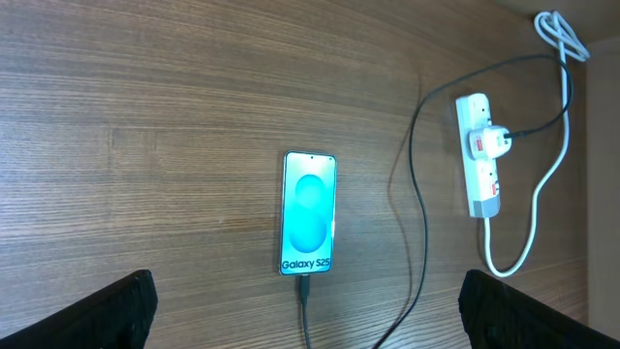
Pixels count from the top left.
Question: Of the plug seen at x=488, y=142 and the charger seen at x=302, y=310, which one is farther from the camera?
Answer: plug

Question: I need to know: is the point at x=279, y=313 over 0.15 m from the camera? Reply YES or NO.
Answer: YES

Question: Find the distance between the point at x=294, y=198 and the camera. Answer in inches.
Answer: 14.7

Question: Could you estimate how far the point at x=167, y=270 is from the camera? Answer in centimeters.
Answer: 31.6

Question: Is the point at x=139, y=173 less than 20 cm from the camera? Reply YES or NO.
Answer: NO

